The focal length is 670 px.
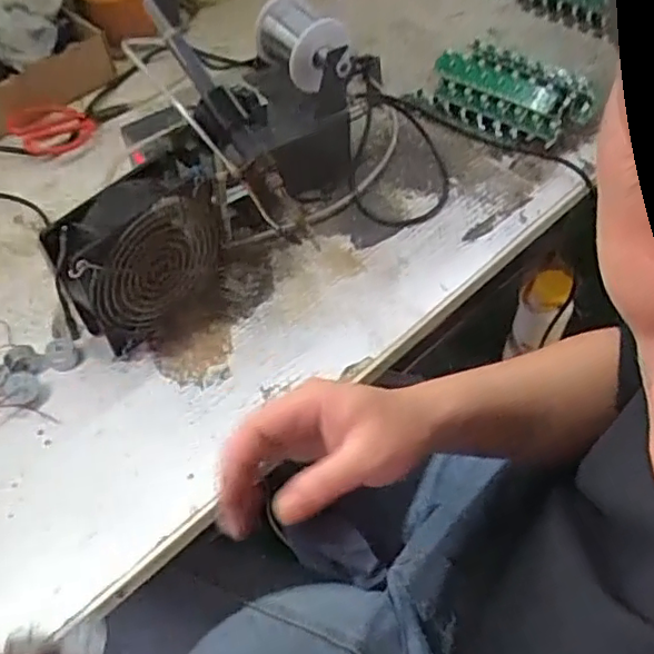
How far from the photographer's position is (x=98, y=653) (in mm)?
368

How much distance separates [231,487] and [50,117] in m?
0.493

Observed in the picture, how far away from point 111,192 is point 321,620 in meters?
0.348

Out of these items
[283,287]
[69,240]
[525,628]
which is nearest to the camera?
[525,628]

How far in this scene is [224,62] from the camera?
2.417 ft

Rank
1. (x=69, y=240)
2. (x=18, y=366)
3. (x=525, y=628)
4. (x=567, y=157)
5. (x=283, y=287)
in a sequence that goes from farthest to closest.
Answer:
(x=567, y=157), (x=283, y=287), (x=18, y=366), (x=69, y=240), (x=525, y=628)

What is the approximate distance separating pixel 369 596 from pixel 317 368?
19.6 cm

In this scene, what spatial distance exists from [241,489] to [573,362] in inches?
10.38

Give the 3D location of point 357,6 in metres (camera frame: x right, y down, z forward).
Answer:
(0.036, -0.383, 0.802)

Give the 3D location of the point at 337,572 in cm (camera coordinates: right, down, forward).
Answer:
(0.9, 19.8, 54.4)

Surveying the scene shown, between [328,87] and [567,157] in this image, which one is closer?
[328,87]

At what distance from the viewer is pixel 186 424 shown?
50.0 cm

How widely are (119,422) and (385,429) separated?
0.714 ft

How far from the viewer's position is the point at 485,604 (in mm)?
450

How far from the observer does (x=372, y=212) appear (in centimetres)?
61.7

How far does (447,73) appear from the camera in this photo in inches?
27.36

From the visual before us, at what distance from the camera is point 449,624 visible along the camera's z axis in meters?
0.505

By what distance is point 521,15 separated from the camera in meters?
0.791

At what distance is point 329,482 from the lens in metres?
0.366

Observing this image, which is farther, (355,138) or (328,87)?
(355,138)

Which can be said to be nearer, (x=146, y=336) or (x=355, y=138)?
(x=146, y=336)

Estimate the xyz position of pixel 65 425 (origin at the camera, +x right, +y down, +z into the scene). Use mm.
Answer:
(-193, 72, 495)

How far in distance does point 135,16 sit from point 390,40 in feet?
0.999
